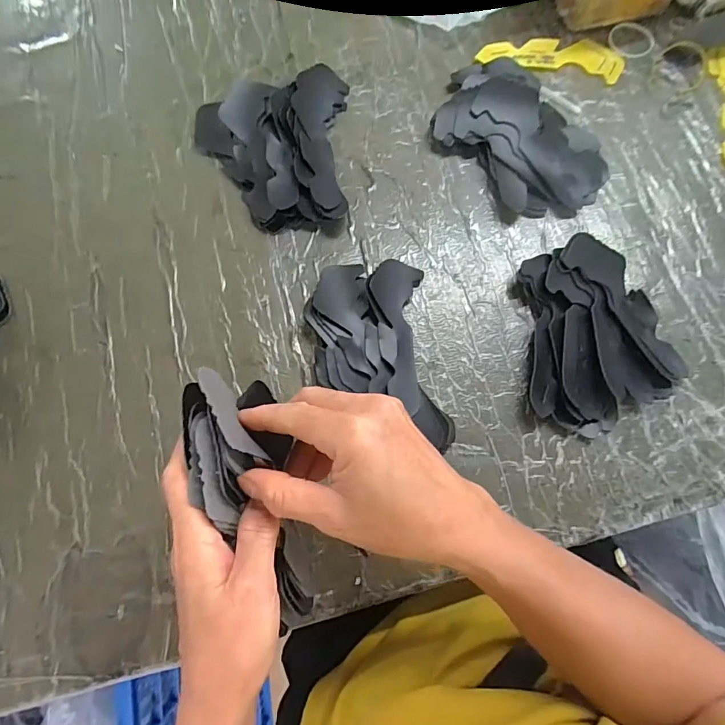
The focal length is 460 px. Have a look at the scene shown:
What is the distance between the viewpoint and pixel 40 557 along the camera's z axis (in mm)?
361

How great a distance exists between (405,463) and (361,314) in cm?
19.4

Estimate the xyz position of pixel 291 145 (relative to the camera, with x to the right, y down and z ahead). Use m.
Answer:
(-0.068, -0.207, 0.436)

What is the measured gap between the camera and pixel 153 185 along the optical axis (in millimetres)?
446

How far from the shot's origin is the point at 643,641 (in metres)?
0.259

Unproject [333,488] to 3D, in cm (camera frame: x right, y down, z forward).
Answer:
(-1.5, 6.3, 22.9)

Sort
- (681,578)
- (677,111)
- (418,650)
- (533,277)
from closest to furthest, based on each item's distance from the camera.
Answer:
(418,650), (533,277), (677,111), (681,578)

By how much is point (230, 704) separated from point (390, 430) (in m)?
0.150

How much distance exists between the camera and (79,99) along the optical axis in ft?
1.541

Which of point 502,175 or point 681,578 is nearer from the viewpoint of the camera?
point 502,175

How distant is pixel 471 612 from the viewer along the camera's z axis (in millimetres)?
365

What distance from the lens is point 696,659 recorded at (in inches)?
10.18

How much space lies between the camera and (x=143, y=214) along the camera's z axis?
0.439 meters

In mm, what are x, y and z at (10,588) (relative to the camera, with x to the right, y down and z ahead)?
(-272, 175, 355)

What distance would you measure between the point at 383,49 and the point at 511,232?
0.798 feet

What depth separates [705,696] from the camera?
24.9 cm

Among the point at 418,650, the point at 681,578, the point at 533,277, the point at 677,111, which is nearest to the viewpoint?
the point at 418,650

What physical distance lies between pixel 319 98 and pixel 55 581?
483mm

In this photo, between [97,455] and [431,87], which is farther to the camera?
[431,87]

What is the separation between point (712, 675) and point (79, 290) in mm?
538

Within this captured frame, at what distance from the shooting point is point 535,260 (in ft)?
1.337

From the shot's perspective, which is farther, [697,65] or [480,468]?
[697,65]

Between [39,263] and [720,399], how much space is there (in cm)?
61.4
